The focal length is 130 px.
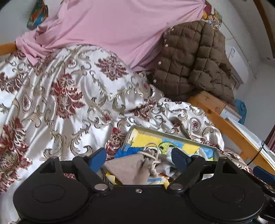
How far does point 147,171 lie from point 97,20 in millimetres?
955

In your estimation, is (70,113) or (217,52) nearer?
(70,113)

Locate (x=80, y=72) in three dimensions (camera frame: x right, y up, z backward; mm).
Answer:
(-246, 194, -475)

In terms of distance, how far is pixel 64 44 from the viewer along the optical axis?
55.6 centimetres

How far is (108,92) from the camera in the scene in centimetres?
51.6

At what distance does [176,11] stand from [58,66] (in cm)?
107.7

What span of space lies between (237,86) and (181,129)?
2.06 m

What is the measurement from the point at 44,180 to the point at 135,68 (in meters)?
1.08

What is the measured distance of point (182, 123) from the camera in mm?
620

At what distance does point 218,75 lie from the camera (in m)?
0.74

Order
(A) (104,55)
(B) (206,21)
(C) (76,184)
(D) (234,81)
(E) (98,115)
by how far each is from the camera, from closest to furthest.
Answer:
(C) (76,184) → (E) (98,115) → (A) (104,55) → (B) (206,21) → (D) (234,81)

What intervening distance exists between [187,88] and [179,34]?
1.330 feet

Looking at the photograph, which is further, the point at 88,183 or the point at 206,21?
the point at 206,21

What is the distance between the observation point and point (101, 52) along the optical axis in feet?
2.04

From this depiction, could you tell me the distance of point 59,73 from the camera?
409mm

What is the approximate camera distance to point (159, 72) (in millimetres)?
847

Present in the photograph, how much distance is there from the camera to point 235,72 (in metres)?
1.36

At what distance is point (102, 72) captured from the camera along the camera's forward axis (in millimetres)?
551

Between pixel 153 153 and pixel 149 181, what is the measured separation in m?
0.09

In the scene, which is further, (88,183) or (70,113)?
(70,113)

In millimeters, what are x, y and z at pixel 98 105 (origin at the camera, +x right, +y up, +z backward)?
(-167, 54, -508)

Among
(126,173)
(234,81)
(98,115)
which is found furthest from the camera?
(234,81)

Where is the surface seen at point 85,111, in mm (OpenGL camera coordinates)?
(-203, 26, -451)
